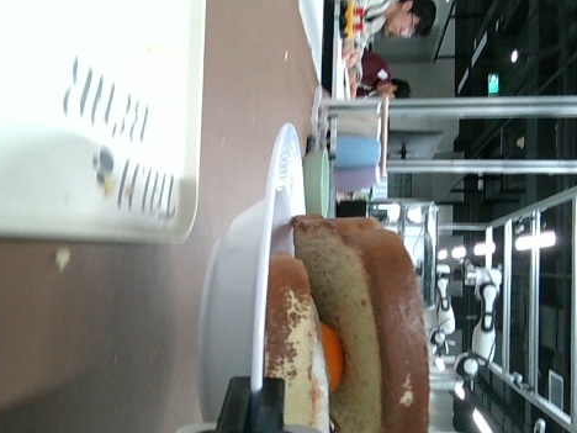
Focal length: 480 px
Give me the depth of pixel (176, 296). roughly 352 millimeters
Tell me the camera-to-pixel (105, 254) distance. roughly 256 millimeters
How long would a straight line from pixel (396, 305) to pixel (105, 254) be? roughly 161 millimeters
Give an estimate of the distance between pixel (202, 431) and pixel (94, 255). roughly 152 millimeters
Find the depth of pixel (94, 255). roughly 245 millimeters
